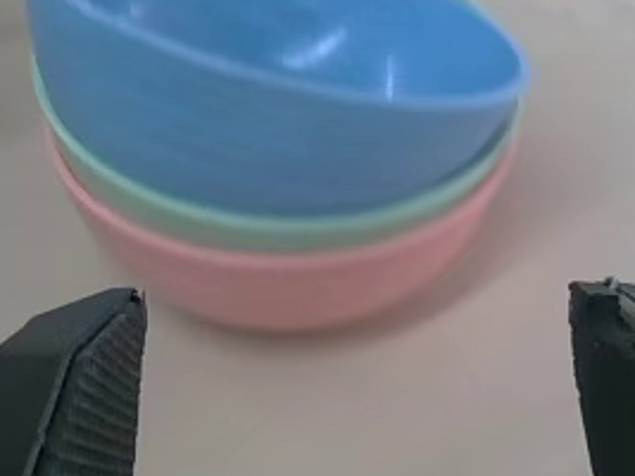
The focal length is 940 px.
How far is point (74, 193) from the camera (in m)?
0.247
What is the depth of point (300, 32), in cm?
30.0
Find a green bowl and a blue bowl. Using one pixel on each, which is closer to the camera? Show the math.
Green bowl: pixel (174, 217), depth ≈ 22.6 cm
Blue bowl: pixel (191, 77), depth ≈ 20.5 cm
Depths: 20.5 < 22.6
Answer: blue bowl
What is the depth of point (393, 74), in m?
0.293
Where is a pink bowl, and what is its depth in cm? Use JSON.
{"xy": [231, 289], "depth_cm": 23.8}
